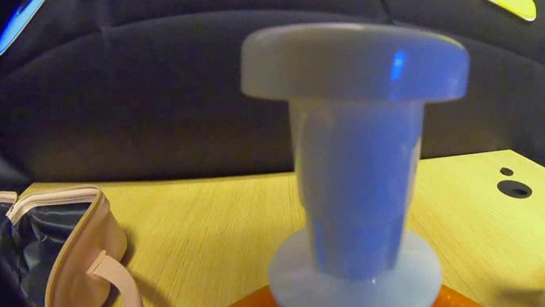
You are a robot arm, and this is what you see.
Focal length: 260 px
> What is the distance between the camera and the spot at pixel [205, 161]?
345 mm
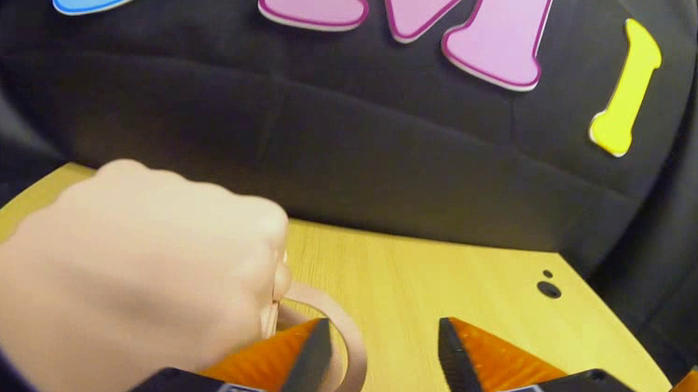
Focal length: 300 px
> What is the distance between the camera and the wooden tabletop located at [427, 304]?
373 mm
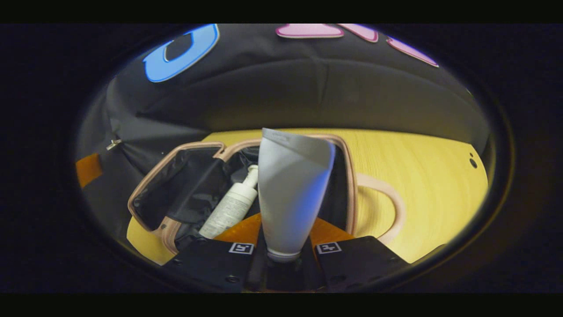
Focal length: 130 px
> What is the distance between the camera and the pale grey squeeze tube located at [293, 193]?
61 mm
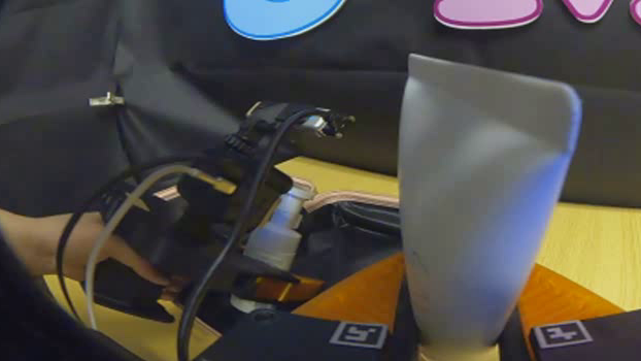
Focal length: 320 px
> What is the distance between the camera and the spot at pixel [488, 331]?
75 mm
